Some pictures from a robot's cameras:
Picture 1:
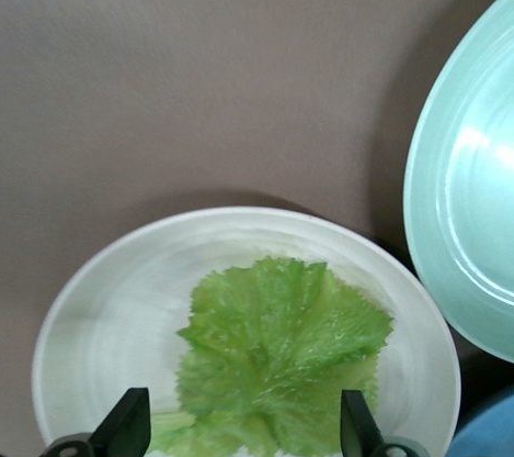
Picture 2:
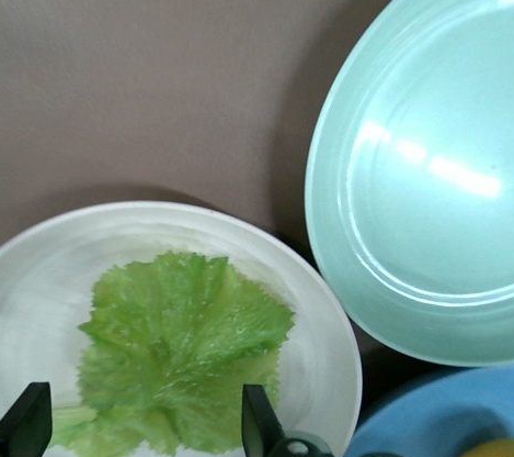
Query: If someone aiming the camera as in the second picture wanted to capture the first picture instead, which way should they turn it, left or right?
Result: Left.
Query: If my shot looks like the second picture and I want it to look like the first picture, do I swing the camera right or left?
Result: Left.
